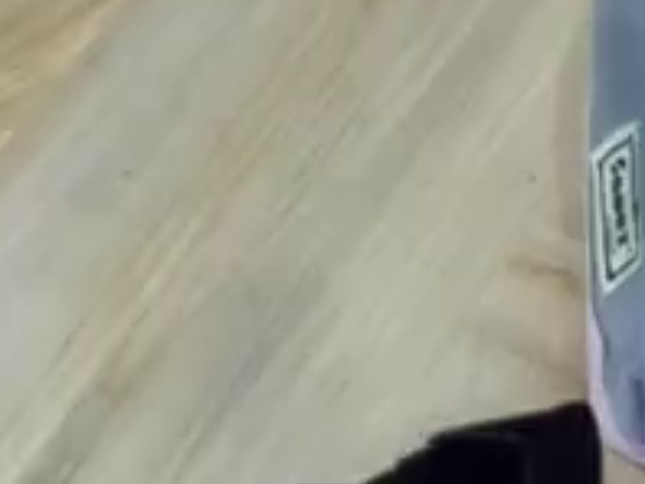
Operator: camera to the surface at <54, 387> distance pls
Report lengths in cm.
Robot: 40.1 cm.
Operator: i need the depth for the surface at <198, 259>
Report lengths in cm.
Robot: 40.0 cm.
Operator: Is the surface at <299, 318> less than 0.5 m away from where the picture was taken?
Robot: Yes.
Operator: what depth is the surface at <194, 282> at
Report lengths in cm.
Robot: 39.7 cm.
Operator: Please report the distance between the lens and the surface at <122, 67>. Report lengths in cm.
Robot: 44.6 cm.
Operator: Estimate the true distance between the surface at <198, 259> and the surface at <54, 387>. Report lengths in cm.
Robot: 6.0 cm.
